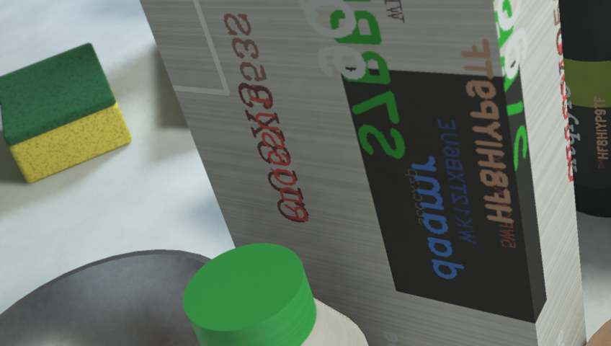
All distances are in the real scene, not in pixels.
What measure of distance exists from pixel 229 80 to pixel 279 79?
17mm

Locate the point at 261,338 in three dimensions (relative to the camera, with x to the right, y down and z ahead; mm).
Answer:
(-10, 37, 183)

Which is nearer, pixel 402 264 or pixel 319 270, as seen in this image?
pixel 402 264

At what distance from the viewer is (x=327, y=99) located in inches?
8.02

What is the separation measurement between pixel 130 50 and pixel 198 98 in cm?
40.1

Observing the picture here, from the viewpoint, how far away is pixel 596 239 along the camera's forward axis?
0.32 metres

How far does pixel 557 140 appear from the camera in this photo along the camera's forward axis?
0.21 meters

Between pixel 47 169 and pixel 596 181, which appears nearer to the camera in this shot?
pixel 596 181

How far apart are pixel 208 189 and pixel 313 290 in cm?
17.7

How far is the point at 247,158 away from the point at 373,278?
5.1cm

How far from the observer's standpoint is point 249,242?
26.1 centimetres

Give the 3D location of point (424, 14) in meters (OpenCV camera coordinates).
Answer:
(0.026, -0.034, 0.173)

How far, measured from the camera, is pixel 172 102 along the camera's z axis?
520 millimetres

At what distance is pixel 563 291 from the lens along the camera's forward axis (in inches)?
9.08

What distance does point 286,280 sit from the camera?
190 millimetres

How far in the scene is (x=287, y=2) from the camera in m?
0.19

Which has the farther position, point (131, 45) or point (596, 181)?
point (131, 45)
